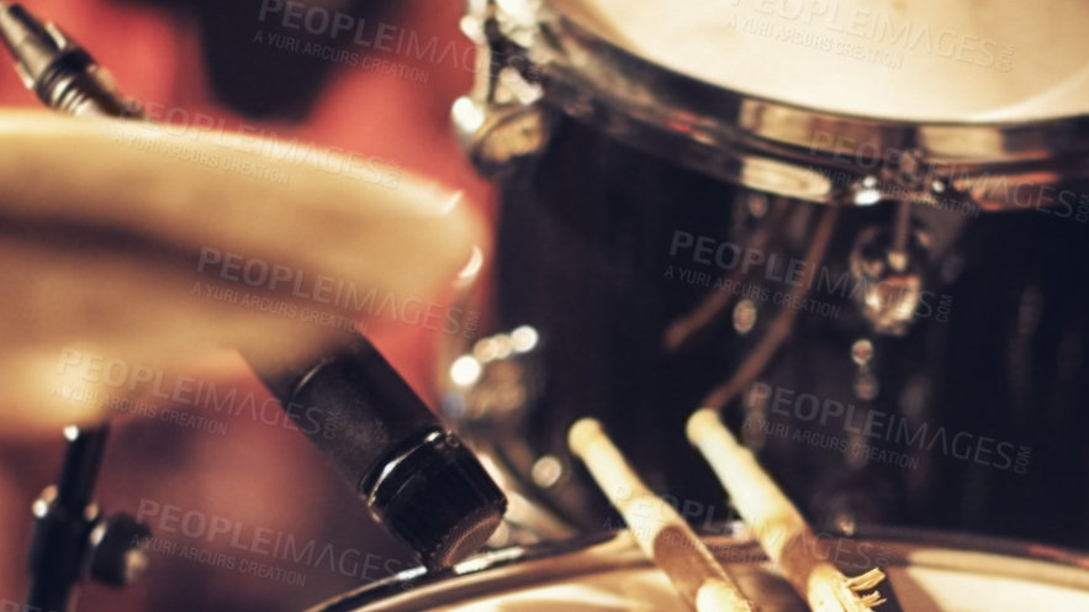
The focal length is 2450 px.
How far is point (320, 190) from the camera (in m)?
0.614
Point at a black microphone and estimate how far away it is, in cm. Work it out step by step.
Pixel: (323, 380)
Endpoints: (3, 9), (477, 547)
Size in pixels = √((477 - 3)² + (547 - 9)²) = 717 px
Real size ≈ 20.5 cm
Distance from the camera = focal length · real size / size in pixels = 2450 · 20.5 / 717 = 70.0 cm
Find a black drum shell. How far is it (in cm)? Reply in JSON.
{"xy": [951, 386], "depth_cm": 93.5}
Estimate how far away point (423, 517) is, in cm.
70.1
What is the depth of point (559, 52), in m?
0.906
